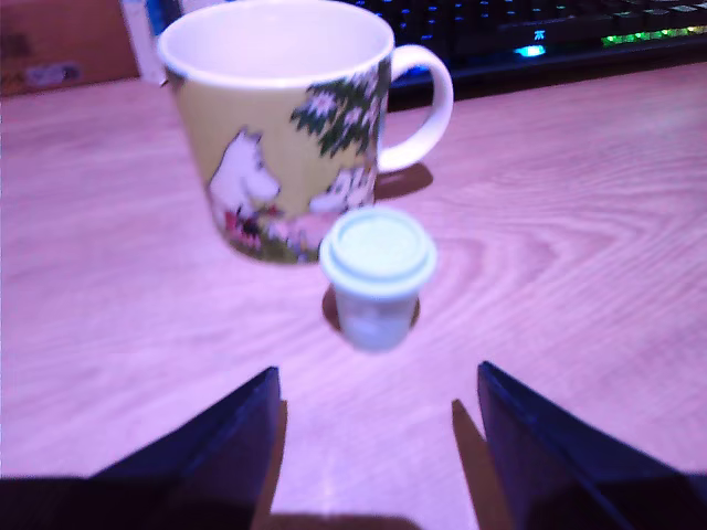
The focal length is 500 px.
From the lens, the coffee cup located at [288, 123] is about 6.1 in away.
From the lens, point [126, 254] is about 8.2 in away.
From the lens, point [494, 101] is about 12.5 in away.
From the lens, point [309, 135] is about 6.3 in away.
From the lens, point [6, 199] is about 9.3 in away.
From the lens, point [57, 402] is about 6.2 in away.
